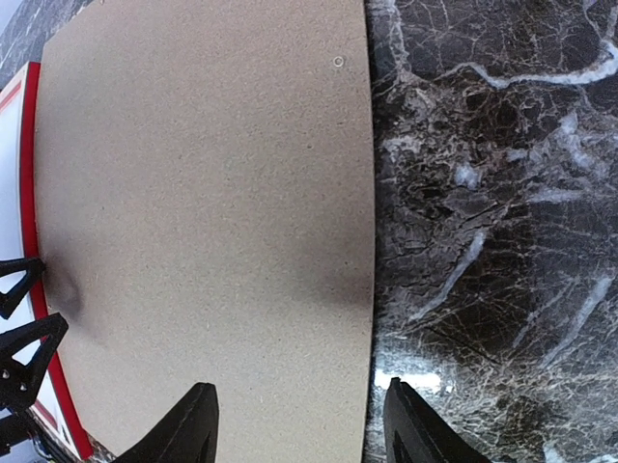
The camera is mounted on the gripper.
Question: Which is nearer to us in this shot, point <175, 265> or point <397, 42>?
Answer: Between point <175, 265> and point <397, 42>, the one more in the foreground is point <397, 42>.

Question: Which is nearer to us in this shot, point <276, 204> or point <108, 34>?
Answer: Between point <276, 204> and point <108, 34>, the one more in the foreground is point <276, 204>.

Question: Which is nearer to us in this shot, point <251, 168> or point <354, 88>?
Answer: Between point <251, 168> and point <354, 88>, the one more in the foreground is point <354, 88>.

